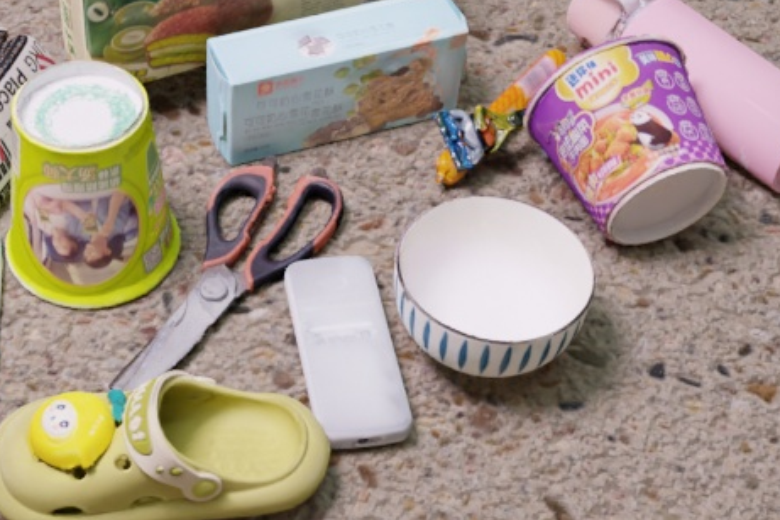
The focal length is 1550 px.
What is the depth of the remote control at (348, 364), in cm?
92.5
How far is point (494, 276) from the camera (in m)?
0.888
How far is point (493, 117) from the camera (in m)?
1.050
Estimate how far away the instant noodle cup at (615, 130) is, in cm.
98.6
